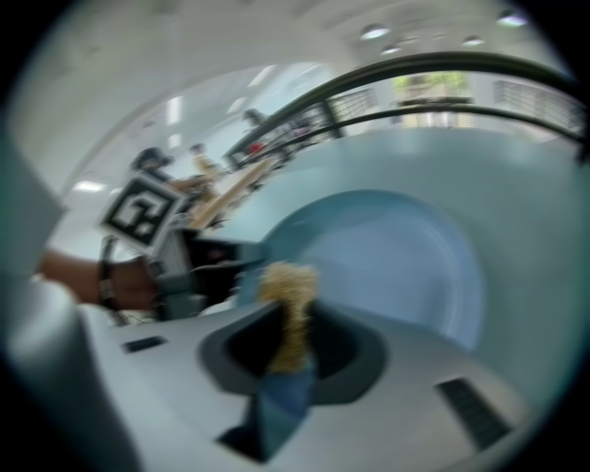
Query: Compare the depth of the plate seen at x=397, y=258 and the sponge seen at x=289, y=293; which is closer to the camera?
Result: the sponge
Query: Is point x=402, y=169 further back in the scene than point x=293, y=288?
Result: yep
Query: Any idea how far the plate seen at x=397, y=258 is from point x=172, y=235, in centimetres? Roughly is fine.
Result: about 22 centimeters
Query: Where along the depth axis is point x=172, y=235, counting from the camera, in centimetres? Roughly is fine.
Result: about 10 centimeters
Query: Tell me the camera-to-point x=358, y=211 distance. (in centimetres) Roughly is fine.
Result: about 19 centimeters
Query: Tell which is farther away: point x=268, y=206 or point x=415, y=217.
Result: point x=268, y=206
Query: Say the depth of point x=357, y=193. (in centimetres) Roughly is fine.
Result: about 18 centimeters
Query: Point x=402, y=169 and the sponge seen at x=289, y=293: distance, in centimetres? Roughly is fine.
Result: about 30 centimeters
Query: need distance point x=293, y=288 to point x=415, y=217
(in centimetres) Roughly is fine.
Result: about 15 centimeters
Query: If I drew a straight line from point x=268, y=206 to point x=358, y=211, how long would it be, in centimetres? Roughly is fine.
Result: about 25 centimeters
